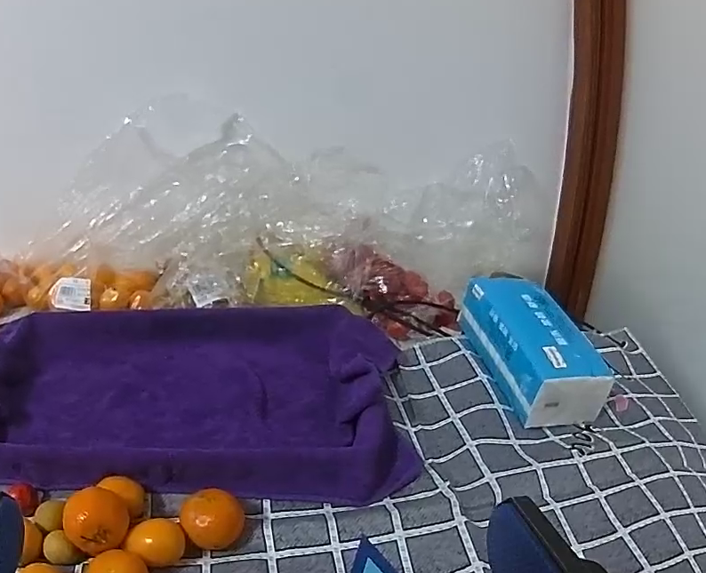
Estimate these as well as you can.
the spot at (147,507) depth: 342 mm.
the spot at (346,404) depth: 424 mm.
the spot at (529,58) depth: 654 mm.
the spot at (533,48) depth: 649 mm.
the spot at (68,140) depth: 583 mm.
